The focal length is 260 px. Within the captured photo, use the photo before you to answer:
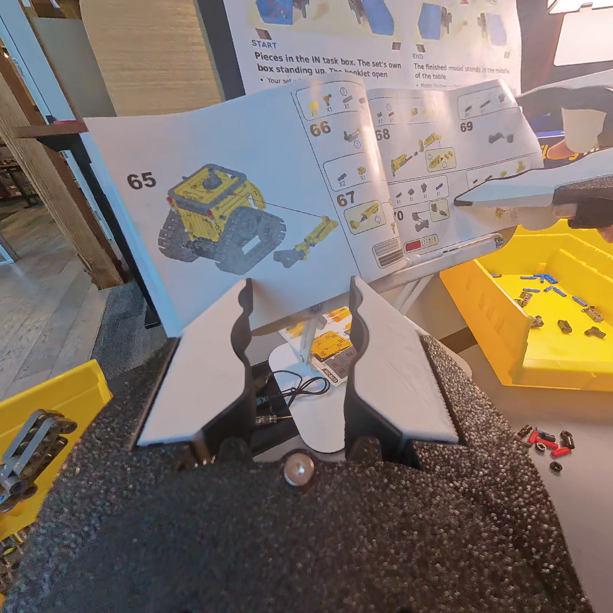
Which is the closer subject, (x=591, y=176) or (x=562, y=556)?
(x=562, y=556)

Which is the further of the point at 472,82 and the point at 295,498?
the point at 472,82

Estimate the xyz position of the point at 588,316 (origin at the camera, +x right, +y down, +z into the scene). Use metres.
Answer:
(0.414, 0.014, 0.378)

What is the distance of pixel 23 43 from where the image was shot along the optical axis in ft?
6.988

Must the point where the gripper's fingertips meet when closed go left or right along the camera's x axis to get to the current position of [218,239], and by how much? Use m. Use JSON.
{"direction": "left", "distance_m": 0.050}

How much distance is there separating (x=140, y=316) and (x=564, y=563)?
202.0 centimetres

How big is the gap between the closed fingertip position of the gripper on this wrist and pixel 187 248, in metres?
0.069

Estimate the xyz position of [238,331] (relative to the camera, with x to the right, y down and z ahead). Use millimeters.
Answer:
(-26, 10, 98)

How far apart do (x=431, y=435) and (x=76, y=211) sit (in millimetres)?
2401

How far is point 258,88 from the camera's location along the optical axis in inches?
6.35

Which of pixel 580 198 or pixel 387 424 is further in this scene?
pixel 580 198

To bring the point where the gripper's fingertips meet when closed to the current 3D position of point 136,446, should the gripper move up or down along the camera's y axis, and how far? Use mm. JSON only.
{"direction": "down", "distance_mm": 47}

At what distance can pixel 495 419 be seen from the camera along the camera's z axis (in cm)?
6.6

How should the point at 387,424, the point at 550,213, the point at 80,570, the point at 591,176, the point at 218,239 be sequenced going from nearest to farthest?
1. the point at 80,570
2. the point at 387,424
3. the point at 218,239
4. the point at 591,176
5. the point at 550,213

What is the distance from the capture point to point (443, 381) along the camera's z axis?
0.250ft

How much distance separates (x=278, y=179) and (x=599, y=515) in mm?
343

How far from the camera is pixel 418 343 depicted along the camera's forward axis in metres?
0.090

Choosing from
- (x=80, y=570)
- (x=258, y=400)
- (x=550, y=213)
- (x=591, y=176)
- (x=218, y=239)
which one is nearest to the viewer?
(x=80, y=570)

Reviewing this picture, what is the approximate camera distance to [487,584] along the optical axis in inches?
1.53

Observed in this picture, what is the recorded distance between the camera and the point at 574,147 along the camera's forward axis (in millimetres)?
237

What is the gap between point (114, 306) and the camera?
183.1cm

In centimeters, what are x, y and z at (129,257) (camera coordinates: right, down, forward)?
(-101.1, -28.2, 146.8)

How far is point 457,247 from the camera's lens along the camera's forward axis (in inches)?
8.60

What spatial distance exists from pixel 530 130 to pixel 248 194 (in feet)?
0.931

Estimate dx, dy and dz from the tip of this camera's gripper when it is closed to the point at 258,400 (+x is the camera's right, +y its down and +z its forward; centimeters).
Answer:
(-5.6, 12.4, 14.9)

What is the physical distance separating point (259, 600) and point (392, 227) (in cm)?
18.5
